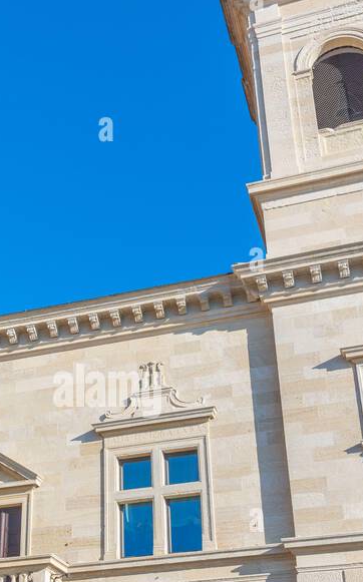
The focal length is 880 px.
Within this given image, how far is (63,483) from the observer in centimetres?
1720

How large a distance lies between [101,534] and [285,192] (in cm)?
811

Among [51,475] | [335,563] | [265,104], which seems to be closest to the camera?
[335,563]

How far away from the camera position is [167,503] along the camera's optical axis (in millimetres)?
16515

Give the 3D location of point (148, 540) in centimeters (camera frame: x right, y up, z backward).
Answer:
(-60, -474, -1626)

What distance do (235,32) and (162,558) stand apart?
13829mm

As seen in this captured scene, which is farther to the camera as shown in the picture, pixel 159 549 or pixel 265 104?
pixel 265 104

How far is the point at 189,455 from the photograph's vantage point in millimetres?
16950

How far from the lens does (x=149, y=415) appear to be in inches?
686

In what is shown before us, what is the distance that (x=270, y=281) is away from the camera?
17.7 metres

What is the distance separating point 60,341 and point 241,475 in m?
5.19

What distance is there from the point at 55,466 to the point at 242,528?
4.13 m

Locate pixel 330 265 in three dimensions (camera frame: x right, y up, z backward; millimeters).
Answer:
(2826, 426, -17394)

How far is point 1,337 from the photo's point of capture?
19256 millimetres

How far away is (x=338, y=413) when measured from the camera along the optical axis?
52.7 feet

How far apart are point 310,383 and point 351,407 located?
91 centimetres

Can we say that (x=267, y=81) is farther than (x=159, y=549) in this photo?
Yes

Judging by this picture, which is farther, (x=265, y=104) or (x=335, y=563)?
(x=265, y=104)

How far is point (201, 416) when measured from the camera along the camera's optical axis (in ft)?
55.9

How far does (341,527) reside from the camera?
14.9 m

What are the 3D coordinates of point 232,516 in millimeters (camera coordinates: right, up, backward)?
(956, -4153, -15919)

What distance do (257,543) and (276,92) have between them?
10.4 meters

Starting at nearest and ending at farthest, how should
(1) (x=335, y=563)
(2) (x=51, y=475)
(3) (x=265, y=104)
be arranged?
(1) (x=335, y=563) < (2) (x=51, y=475) < (3) (x=265, y=104)
